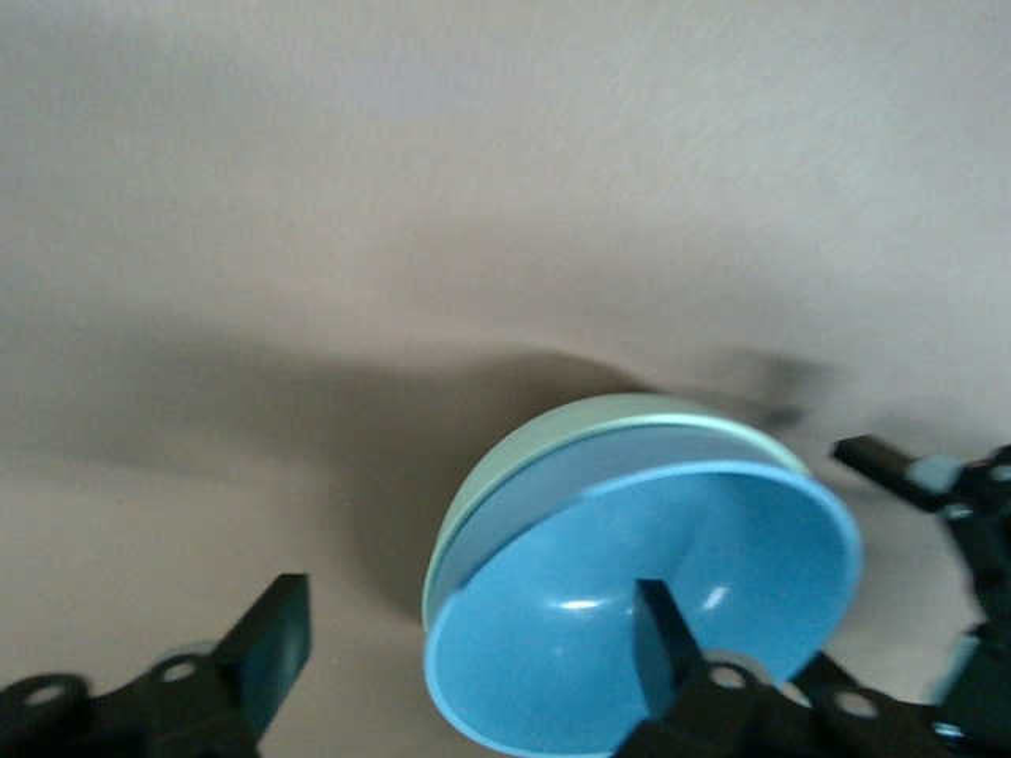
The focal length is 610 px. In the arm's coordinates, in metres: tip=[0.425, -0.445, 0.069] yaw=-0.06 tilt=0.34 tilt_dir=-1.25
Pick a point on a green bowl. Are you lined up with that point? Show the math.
Green bowl: pixel (518, 444)
Spot straight below the gripper: (456, 473)
Gap right in the picture ≈ 0.018 m
Gap up in the picture ≈ 0.033 m
Picture right, in the arm's axes = (cos(yaw), sin(yaw)) = (cos(-0.06), sin(-0.06)) = (0.998, -0.060)
Picture up, in the arm's axes = (-sin(yaw), cos(yaw)) = (0.060, 0.998)
Move = gap right × picture right + gap up × picture up = 0.018 × (0.998, -0.060) + 0.033 × (0.060, 0.998) = (0.020, 0.032) m
Goal = tip + move = (0.425, -0.445) + (0.020, 0.032) = (0.445, -0.413) m
Length of the move = √(0.020² + 0.032²) = 0.038 m
Lined up (within 0.02 m)? 0.038 ≥ 0.02, so no
